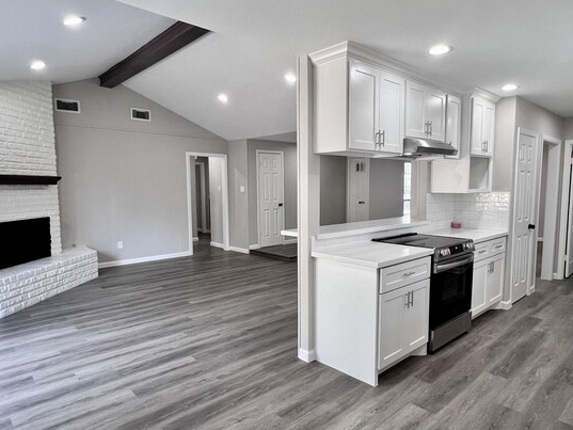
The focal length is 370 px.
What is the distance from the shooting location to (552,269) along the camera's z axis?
5444 millimetres

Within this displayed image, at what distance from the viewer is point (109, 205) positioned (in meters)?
6.57

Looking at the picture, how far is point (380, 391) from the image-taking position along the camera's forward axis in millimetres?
2613

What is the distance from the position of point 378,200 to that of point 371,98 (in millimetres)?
5593

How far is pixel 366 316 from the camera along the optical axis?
8.74 ft

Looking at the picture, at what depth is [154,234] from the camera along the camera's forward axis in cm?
713

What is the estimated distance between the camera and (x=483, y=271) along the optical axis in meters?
3.83

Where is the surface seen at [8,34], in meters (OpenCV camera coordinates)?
(-2.57, -1.67, 3.58)

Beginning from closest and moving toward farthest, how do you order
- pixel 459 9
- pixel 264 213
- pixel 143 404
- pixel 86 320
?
pixel 459 9, pixel 143 404, pixel 86 320, pixel 264 213

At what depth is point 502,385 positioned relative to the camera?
2647mm

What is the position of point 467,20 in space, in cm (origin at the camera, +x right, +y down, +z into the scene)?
(114, -121, 227)

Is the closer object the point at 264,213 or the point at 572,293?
the point at 572,293

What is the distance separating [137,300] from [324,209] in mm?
4733

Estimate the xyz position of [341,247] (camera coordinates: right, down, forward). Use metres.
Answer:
(0.48, 0.28, 3.17)

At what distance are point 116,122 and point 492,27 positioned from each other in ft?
19.7

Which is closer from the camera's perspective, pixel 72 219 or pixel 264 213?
pixel 72 219

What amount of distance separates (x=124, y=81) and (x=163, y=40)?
6.64 feet

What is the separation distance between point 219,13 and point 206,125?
530cm

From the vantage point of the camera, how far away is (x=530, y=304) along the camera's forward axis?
4.42 m

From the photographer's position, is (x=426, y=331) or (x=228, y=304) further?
(x=228, y=304)

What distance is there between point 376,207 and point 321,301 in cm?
560

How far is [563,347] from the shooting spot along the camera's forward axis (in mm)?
3243

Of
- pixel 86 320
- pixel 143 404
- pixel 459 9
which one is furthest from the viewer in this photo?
pixel 86 320
